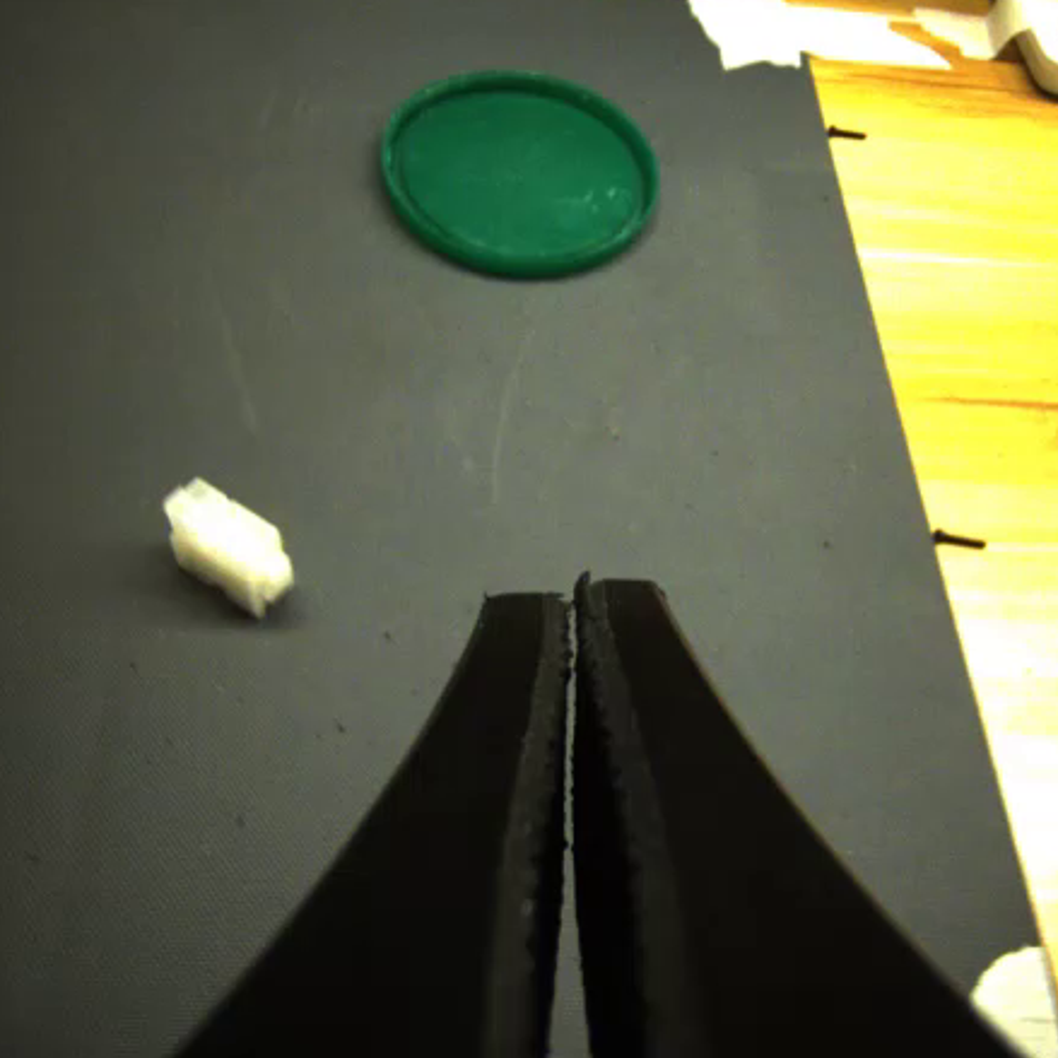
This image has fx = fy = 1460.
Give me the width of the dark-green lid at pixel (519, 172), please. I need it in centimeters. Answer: About 7.7 cm.
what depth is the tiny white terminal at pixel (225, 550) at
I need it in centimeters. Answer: About 30.4 cm.
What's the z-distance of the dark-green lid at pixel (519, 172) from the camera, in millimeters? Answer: About 421 mm.
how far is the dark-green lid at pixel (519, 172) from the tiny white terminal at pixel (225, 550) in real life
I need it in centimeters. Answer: About 16.6 cm.
